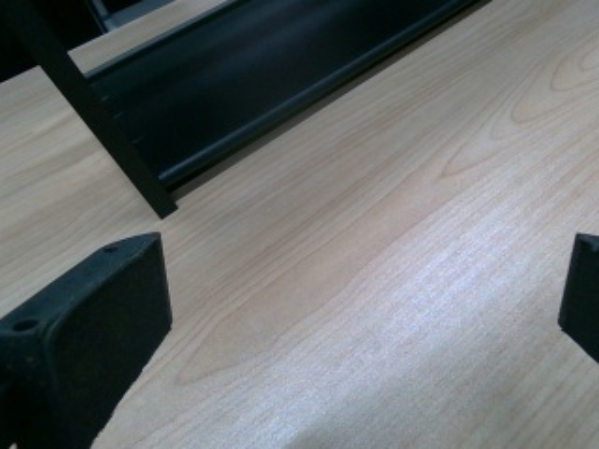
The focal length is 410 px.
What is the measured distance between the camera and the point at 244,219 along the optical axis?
18.8 centimetres

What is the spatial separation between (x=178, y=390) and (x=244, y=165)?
11.9cm

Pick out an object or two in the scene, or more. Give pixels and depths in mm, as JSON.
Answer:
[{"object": "rack", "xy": [113, 148], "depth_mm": 176}]

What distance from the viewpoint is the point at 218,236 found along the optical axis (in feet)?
0.609

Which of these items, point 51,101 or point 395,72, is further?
point 51,101

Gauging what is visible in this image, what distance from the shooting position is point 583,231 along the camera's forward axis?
0.137 metres

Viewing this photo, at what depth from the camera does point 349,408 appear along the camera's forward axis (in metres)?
0.118

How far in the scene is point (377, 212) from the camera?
0.556 feet

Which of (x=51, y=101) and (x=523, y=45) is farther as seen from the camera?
(x=51, y=101)

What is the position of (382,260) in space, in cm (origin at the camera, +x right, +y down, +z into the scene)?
(3.1, 1.4, 15.1)

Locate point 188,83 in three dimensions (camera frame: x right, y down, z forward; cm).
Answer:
(-7.9, -10.1, 29.5)

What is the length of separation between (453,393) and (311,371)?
1.70 inches

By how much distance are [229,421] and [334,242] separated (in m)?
0.075

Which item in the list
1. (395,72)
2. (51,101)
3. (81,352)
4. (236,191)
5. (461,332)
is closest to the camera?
(81,352)

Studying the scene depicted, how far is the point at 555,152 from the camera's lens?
0.166 m

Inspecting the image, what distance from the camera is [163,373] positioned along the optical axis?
143 millimetres

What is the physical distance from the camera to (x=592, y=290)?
7.5 centimetres

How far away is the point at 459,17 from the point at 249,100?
157 millimetres
